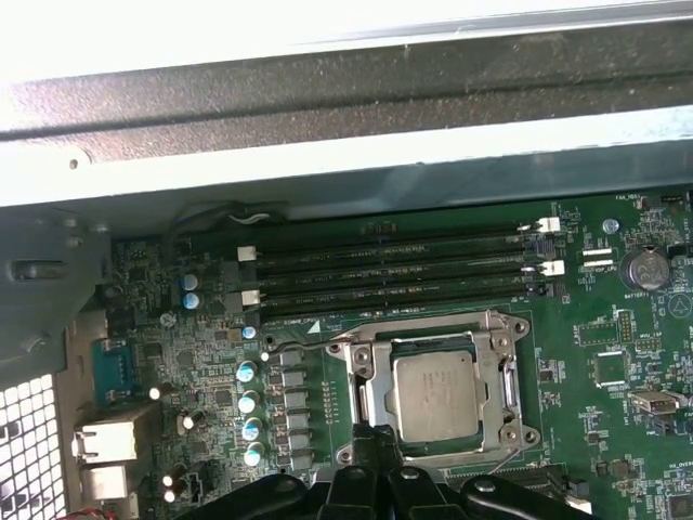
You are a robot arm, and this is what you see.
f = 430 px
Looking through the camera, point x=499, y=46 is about 65 mm away.
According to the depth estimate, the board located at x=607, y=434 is 217 mm from the camera.
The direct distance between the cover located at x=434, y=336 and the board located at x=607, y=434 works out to 105 mm.
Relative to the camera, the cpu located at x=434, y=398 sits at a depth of 207 mm.
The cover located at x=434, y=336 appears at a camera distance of 210 mm.
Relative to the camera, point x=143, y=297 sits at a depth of 214 mm.
